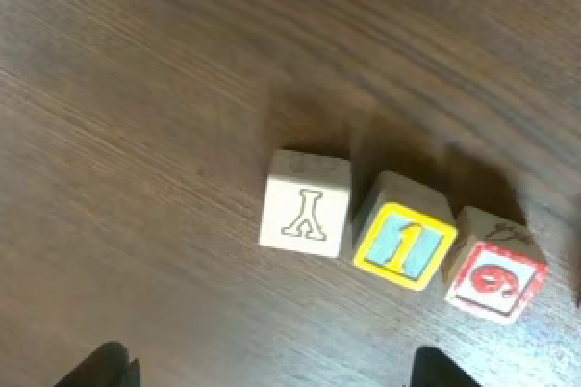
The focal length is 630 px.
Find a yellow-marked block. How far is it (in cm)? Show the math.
Pixel: (408, 230)
Opposite edges: (381, 275), (425, 188)
Apparent size = √((425 − 381)² + (275 − 188)²) = 97 px
Real size ≈ 3.8 cm
Depth = focal length × real size / apparent size = 630 × 3.8 / 97 = 24.7 cm
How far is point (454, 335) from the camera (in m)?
0.278
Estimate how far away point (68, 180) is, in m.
0.271
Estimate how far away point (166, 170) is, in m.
0.264
